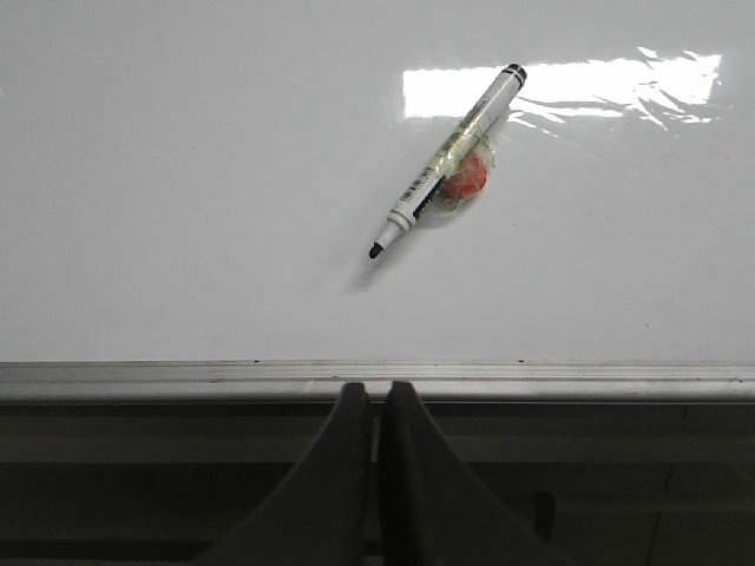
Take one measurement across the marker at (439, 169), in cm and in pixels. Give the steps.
Physical size ≈ 13.4 cm
Edges: (371, 256), (521, 68)
Size in pixels = √((521 − 371)² + (256 − 68)²) = 241 px
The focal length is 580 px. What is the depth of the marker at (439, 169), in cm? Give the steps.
Distance = focal length × physical size / size in pixels = 580 × 13.4 / 241 = 32.2 cm
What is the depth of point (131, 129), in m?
0.33
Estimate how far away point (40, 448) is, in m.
0.31
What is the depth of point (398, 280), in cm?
31.3
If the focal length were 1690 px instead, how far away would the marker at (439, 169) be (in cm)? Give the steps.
Distance = focal length × physical size / size in pixels = 1690 × 13.4 / 241 = 94.0 cm
